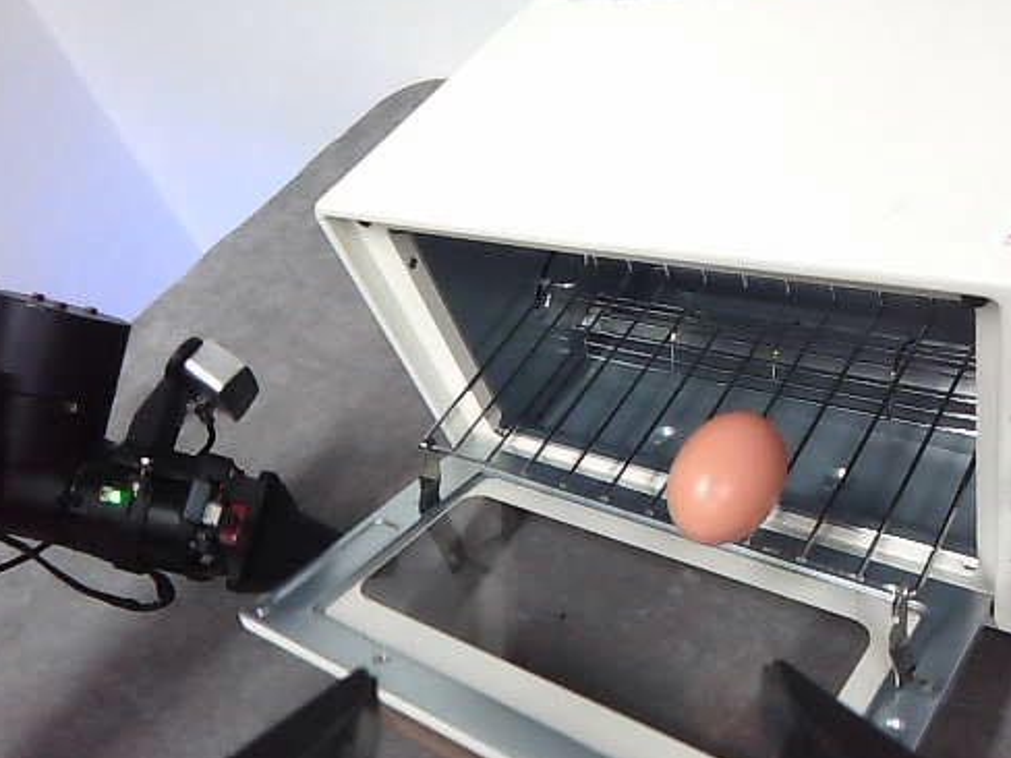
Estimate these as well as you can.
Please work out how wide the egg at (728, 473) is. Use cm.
5.6

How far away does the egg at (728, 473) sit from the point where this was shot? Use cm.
36.5

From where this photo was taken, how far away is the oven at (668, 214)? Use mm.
334

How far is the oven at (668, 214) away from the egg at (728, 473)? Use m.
0.102

